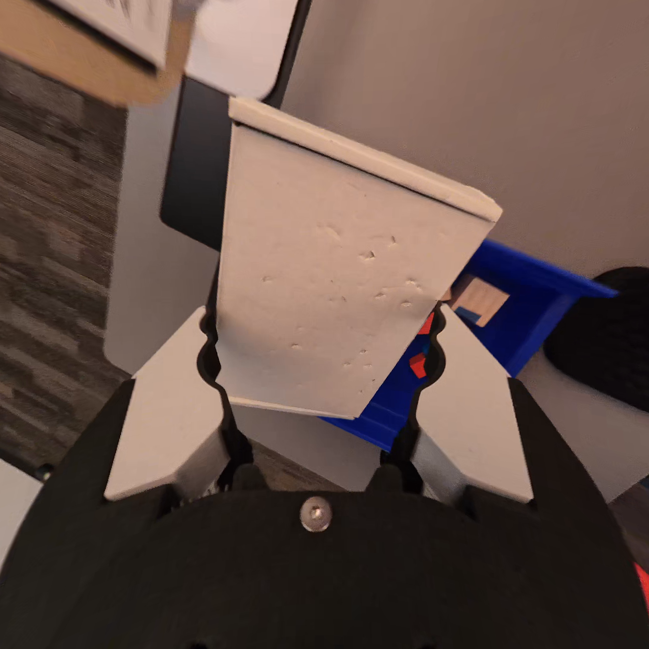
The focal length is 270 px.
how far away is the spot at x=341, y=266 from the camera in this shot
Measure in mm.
123 millimetres
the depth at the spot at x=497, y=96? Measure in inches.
9.8 inches
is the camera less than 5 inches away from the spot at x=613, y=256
no
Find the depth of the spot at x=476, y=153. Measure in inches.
10.5 inches
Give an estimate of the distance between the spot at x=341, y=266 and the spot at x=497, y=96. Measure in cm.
26.8 centimetres
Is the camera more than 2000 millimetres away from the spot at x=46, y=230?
no
